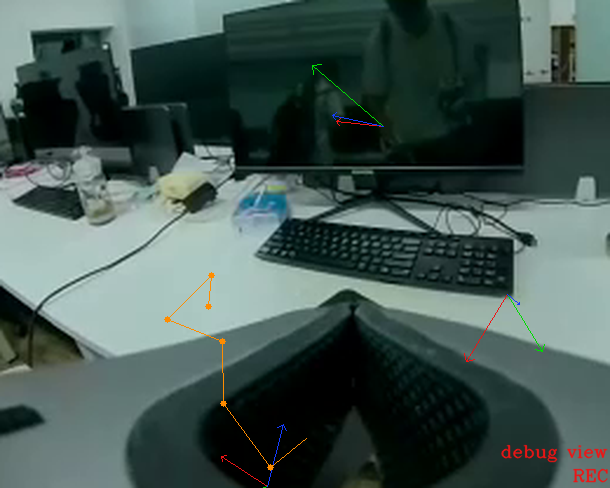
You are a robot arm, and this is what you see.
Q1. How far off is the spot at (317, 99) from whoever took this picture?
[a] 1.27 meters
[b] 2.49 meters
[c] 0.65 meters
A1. c

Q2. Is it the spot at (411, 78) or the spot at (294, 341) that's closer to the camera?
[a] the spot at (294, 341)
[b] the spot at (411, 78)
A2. a

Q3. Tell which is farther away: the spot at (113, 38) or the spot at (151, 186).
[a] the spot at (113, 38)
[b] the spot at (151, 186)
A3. a

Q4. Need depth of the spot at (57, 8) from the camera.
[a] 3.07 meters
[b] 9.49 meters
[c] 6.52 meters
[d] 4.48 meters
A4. a

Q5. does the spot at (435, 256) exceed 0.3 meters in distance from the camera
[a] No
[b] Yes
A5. b

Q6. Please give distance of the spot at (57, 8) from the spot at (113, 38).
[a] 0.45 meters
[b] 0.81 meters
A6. b

